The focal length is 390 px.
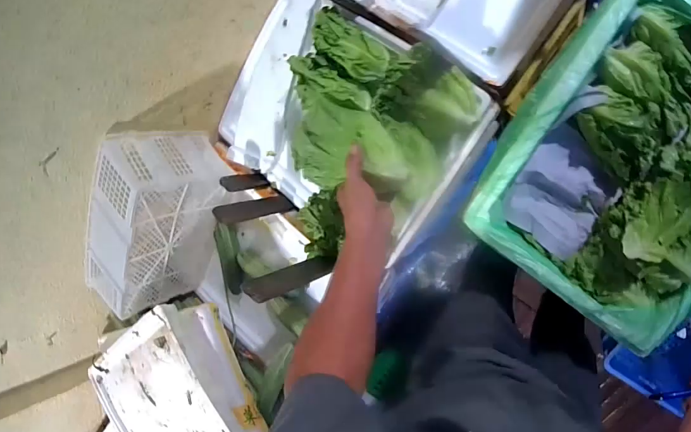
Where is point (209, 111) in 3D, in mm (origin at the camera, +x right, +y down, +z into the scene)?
(-378, -271, 980)

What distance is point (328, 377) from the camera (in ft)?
1.146

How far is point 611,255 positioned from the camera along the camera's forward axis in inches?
21.56

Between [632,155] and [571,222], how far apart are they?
0.175 m

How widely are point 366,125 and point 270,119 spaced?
416mm

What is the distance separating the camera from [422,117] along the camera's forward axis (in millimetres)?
702

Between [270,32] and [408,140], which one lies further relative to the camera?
[270,32]

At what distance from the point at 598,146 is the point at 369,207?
1.293 feet

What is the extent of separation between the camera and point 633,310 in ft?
1.730

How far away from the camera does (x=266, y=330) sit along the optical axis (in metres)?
1.117

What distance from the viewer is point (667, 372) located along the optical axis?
904 millimetres

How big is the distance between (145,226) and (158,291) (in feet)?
0.868

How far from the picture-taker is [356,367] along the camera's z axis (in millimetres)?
452

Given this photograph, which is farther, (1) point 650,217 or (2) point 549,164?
(2) point 549,164

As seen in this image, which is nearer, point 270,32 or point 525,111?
point 525,111

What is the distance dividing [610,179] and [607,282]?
184 millimetres

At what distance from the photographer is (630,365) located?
2.819 ft

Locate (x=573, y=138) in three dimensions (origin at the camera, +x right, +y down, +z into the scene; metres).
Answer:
(0.397, -0.138, 0.589)

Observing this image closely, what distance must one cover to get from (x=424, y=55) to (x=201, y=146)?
0.645m

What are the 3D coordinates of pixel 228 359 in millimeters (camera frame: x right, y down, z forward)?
(-280, 321, 819)

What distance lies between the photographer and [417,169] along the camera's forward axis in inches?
27.99
